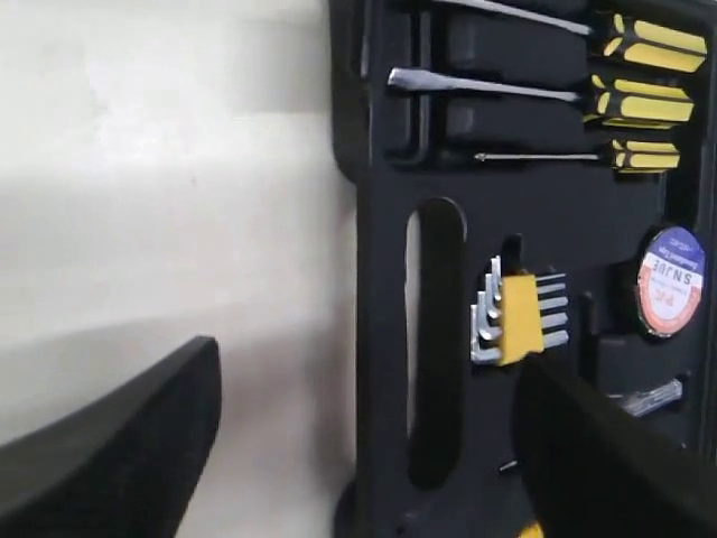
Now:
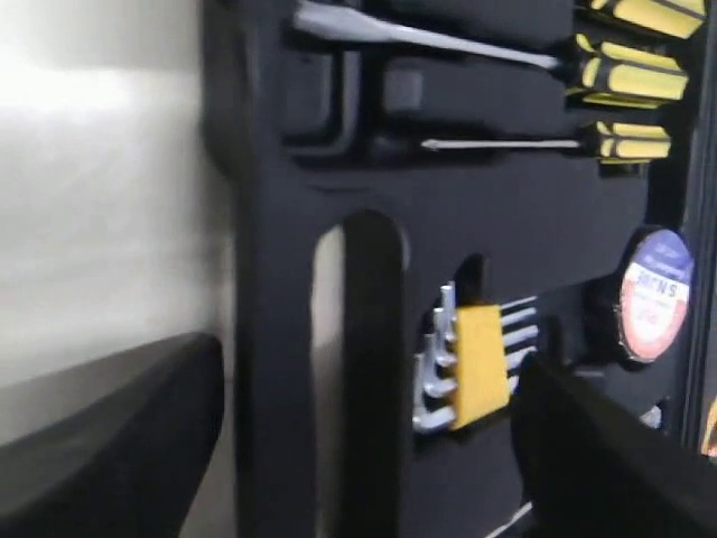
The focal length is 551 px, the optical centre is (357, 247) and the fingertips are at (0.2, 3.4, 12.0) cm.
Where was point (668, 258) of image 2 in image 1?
[681, 251]
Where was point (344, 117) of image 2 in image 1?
[420, 139]
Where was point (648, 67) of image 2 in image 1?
[655, 97]
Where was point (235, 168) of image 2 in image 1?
[354, 173]
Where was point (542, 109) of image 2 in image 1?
[564, 131]
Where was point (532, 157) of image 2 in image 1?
[557, 166]
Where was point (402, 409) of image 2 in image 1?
[463, 344]
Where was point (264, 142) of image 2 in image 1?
[377, 158]
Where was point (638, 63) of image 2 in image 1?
[645, 94]
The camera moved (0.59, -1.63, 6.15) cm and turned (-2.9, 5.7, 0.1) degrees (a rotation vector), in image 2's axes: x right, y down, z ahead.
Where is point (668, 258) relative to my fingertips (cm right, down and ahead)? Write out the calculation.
In image 1: (681, 251)
Lens distortion: small
Corrected for the turn = (681, 251) rotated by (2.9, -5.7, -0.1) degrees = (611, 223)
Shift in x = 611 − 668 = -57 px
Pixels from centre = 611 − 357 = 254 px
Depth = (focal length × move right − pixels from centre × move ahead) ÷ shift = (551 × 0.59 − 254 × 6.15) ÷ (-57) = (325.09 − 1562.1) ÷ (-57) = -1237.01 ÷ (-57) = 21.7 cm
Right of the camera ≈ 12.0 cm
Down from the camera ≈ 0.4 cm
From the fingertips = (right, down, depth) − fingertips = (12.0, 0.4, 21.7) − (0.2, 3.4, 12.0) = (11.8, -3.0, 9.7) cm
Between the fingers? no
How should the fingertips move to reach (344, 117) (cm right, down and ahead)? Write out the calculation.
In image 1: (420, 139)
Lens distortion: small
Corrected for the turn = (420, 139) rotated by (2.9, -5.7, -0.1) degrees = (365, 110)
Shift in x = 365 − 344 = 21 px
Pixels from centre = 365 − 357 = 8 px
Depth = (focal length × move right − pixels from centre × move ahead) ÷ shift = (551 × 0.59 − 8 × 6.15) ÷ 21 = (325.09 − 49.2) ÷ 21 = 275.89 ÷ 21 = 13.1 cm
Right of the camera = (x − centre x) × depth ÷ focal length = (344 − 357) × 13.1 ÷ 551 = -0.3 cm
Down from the camera = (y − centre y) × depth ÷ focal length = (117 − 247) × 13.1 ÷ 551 = -3.1 cm
From the fingertips = (right, down, depth) − fingertips = (-0.3, -3.1, 13.1) − (0.2, 3.4, 12.0) = (-0.5, -6.5, 1.1) cm
Between the fingers? no
